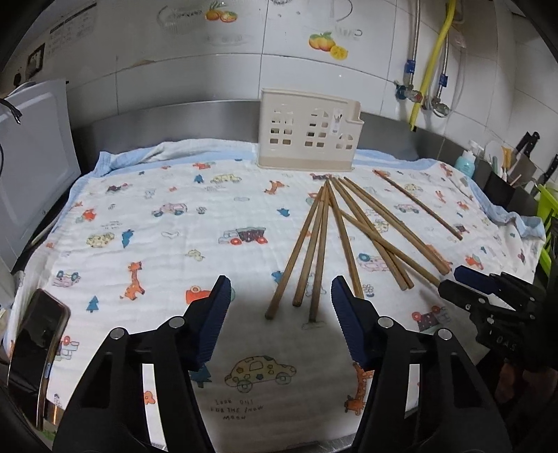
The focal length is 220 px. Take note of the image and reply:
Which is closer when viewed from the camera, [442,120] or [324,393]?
[324,393]

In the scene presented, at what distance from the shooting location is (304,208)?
0.295 metres

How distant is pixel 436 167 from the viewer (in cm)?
50.8

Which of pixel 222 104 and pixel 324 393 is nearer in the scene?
pixel 324 393

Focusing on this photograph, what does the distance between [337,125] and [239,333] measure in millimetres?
351

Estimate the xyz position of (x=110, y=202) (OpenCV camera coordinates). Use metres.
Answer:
(-0.273, -0.036, 0.262)

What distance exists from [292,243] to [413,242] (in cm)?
17.1

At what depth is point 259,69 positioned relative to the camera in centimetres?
36.8

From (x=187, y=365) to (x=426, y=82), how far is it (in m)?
0.732

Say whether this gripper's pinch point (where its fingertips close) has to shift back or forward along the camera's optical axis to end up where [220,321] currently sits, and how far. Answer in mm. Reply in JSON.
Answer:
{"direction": "back", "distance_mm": 39}

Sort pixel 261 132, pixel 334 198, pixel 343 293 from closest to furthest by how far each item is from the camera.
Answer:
pixel 343 293 → pixel 334 198 → pixel 261 132

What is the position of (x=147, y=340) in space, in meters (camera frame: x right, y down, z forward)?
(-0.053, 0.046, 0.065)

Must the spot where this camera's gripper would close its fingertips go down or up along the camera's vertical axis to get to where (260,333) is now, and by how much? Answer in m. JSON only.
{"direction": "down", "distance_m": 0.051}

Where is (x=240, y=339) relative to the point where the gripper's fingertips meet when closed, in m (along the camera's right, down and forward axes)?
(-0.031, 0.054, 0.018)

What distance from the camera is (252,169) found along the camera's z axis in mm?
377

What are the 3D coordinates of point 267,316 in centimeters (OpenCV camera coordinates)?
(-1.2, 7.6, 16.7)

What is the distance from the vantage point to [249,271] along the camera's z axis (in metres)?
0.203

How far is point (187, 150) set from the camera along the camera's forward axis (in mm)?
390

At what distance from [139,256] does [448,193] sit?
0.630 m

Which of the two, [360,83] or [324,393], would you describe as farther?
[360,83]

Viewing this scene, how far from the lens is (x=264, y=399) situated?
113 millimetres

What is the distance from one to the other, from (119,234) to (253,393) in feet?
0.773

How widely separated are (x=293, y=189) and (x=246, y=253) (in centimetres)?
15.3

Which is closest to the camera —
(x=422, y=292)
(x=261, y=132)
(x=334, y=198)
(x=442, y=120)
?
(x=422, y=292)

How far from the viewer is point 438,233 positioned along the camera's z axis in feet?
0.933

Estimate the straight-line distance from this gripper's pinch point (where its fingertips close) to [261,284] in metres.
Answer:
0.068

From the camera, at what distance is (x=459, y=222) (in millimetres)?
318
